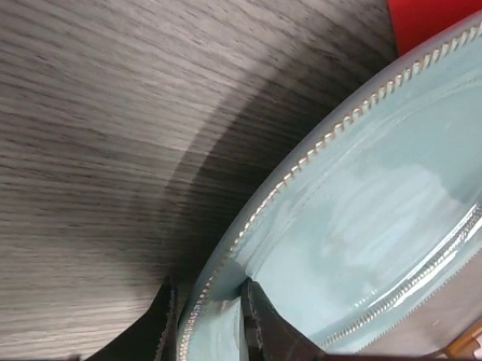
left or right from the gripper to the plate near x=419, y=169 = right
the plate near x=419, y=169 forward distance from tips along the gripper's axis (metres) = 0.050
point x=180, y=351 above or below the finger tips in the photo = below
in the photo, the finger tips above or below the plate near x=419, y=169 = below
